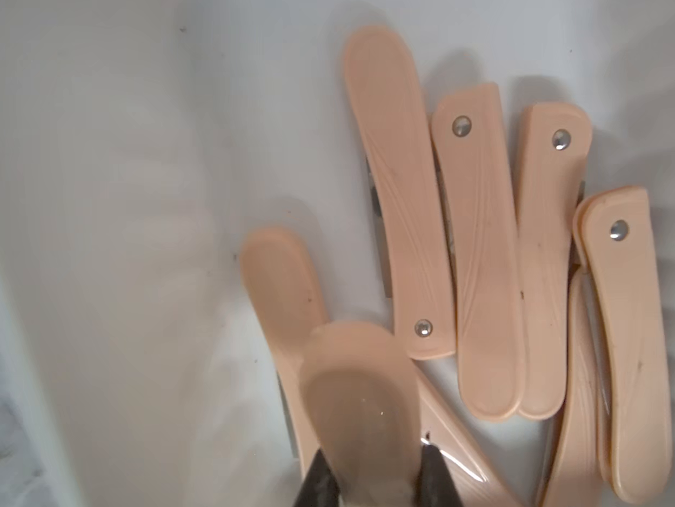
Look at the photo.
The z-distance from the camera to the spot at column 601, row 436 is 110 millimeters.
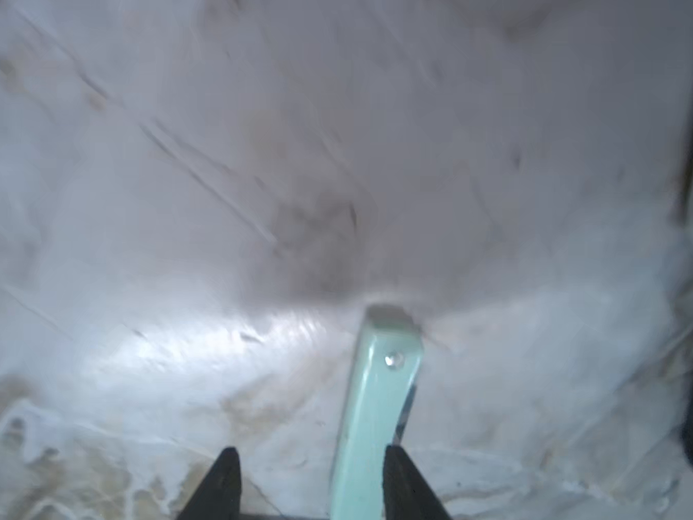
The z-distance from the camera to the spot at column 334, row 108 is 101 millimeters.
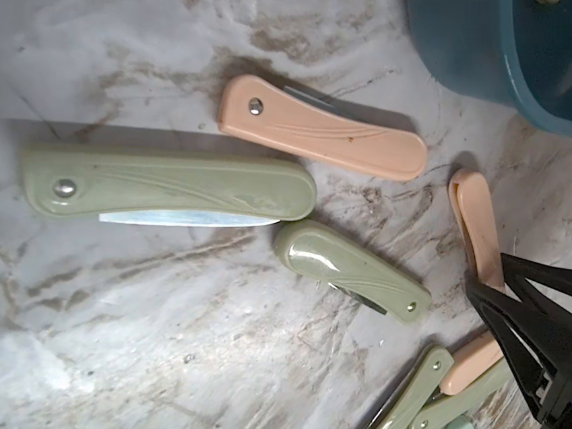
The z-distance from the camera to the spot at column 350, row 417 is 247 millimeters.
